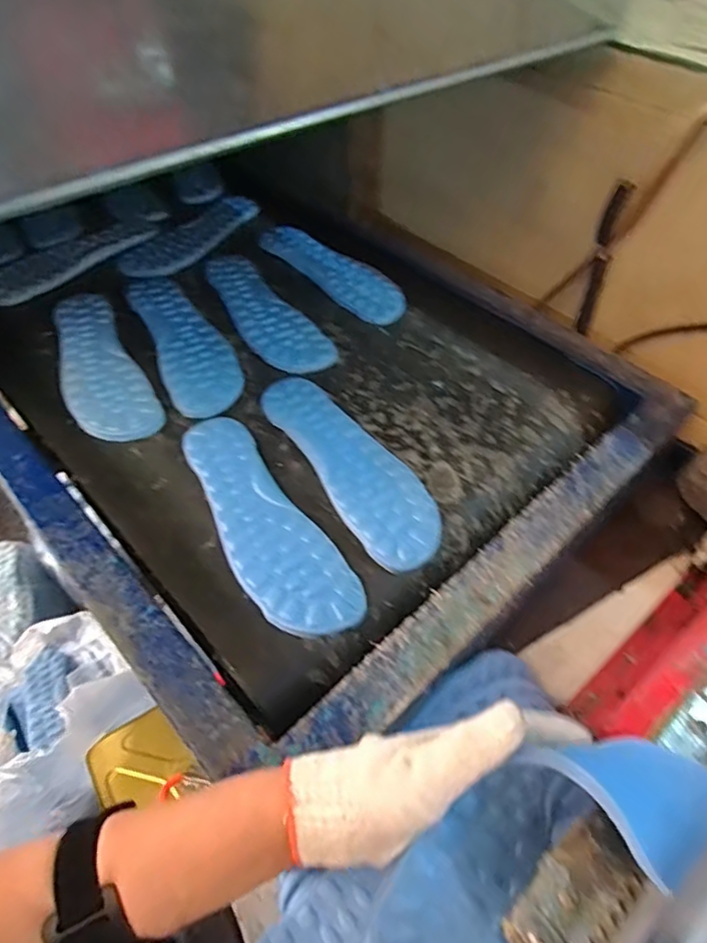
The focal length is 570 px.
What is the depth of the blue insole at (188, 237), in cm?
81.5
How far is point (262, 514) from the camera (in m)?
0.50
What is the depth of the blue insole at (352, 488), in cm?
55.0
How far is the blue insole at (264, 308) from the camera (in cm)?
70.7
